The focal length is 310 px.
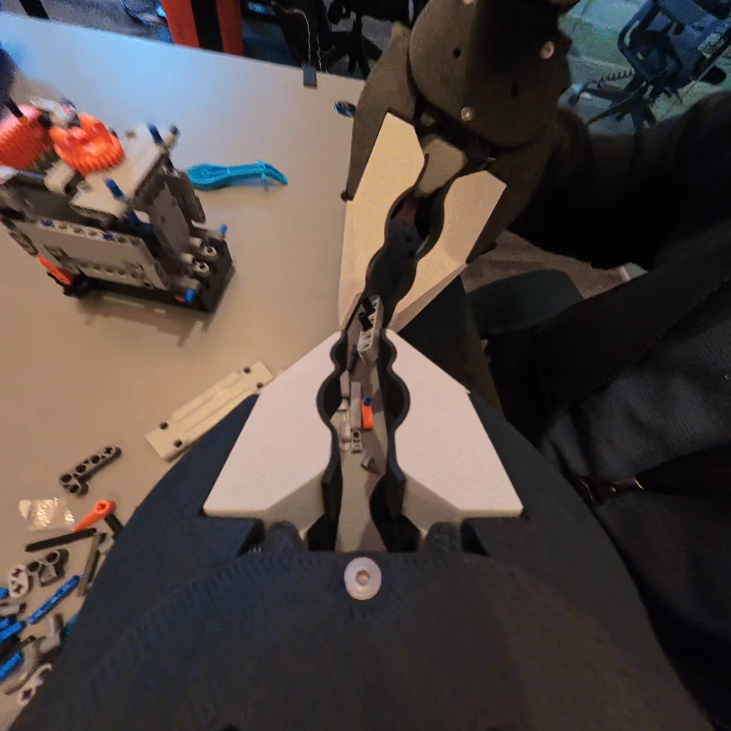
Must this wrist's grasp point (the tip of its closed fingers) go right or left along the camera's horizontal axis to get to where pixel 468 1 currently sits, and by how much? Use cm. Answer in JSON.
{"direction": "right", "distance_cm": 4.3}

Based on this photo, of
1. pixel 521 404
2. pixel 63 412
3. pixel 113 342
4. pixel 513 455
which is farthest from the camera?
pixel 521 404

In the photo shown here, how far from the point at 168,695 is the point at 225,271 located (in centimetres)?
26.8

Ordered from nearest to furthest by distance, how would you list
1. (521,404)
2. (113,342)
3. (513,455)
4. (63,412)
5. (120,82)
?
1. (513,455)
2. (63,412)
3. (113,342)
4. (521,404)
5. (120,82)

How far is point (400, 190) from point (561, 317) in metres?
0.22

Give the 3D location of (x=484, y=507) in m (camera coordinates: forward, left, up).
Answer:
(0.063, -0.025, -0.029)

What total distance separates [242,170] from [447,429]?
343 millimetres

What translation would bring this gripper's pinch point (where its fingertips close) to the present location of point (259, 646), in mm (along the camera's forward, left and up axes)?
(-109, 15, -54)

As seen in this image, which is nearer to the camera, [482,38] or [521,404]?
[482,38]

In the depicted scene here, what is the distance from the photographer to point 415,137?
142 millimetres

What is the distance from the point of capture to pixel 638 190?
0.28 metres

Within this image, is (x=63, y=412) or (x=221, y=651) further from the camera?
(x=63, y=412)

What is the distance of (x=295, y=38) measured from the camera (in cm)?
135.1

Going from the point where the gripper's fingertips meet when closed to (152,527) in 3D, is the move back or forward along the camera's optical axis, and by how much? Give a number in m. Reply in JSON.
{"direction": "back", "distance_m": 0.092}

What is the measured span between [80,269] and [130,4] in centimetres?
249.7

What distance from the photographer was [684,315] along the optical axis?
19.6 cm

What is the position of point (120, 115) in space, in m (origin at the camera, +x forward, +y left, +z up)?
(0.319, 0.254, 0.260)

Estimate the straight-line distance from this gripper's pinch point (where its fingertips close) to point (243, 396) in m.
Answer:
0.12

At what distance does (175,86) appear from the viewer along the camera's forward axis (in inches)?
13.94

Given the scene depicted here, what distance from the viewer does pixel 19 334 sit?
0.710ft

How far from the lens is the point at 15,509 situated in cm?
17.9

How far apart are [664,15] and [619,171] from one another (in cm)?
292.8

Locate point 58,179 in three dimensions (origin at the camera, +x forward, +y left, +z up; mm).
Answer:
(160, 160, 97)

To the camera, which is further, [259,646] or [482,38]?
[482,38]

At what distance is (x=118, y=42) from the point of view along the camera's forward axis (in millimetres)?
363

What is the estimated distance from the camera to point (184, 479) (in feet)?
0.23

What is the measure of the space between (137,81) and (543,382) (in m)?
0.54
